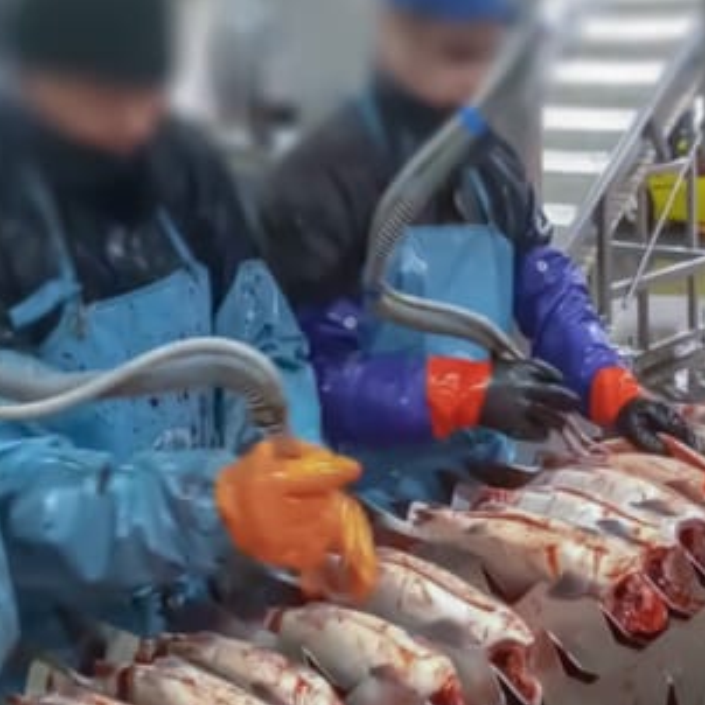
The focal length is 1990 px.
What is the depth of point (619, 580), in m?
2.839
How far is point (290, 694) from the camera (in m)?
2.552
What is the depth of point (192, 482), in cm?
262.7
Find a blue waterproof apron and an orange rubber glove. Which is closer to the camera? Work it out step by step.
Blue waterproof apron: at (117, 416), depth: about 288.7 cm
Orange rubber glove: at (299, 514), depth: about 257.7 cm
Comparison: 257.7 < 288.7
Answer: orange rubber glove
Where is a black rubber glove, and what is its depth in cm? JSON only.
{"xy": [526, 400], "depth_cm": 315.7}
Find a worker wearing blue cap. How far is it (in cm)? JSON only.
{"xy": [440, 250], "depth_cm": 346.1}
